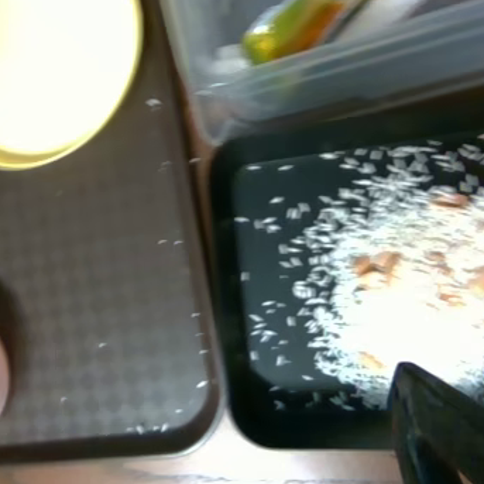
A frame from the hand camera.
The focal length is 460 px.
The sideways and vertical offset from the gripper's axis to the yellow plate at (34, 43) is 12 cm to the left and 6 cm up.
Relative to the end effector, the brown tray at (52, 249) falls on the left.
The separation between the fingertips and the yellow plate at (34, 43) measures 35 cm.
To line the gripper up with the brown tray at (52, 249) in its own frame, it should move 10 cm to the left and 9 cm down.
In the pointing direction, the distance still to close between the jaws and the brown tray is 24 cm.
